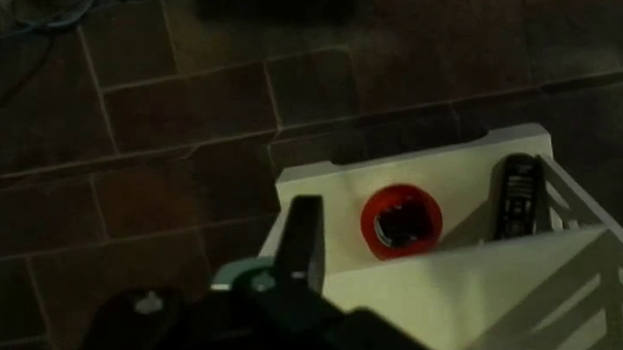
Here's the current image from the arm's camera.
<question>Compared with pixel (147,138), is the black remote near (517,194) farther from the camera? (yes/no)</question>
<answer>no</answer>
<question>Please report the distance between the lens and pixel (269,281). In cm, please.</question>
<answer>Roughly 11.9 centimeters.</answer>
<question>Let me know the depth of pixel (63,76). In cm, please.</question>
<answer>I'd estimate 121.5 centimeters.</answer>
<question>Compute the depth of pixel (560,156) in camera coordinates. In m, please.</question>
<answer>About 1.030 meters from the camera.</answer>
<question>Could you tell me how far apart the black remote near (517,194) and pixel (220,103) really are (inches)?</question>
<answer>About 21.9 inches.</answer>
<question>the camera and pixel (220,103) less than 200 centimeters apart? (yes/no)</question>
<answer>yes</answer>
